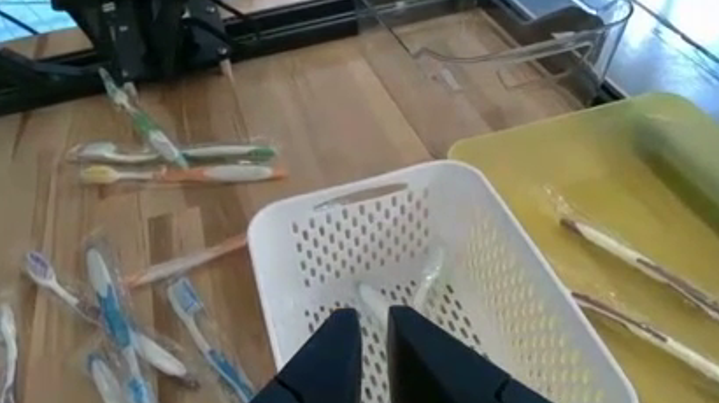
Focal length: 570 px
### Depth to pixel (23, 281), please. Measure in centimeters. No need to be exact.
Approx. 42 cm.

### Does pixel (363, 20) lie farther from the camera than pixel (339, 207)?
Yes.

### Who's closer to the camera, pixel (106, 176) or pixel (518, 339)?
Pixel (518, 339).

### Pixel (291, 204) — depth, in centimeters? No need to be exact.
Approx. 35 cm.

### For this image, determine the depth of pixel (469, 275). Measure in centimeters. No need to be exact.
Approx. 38 cm.

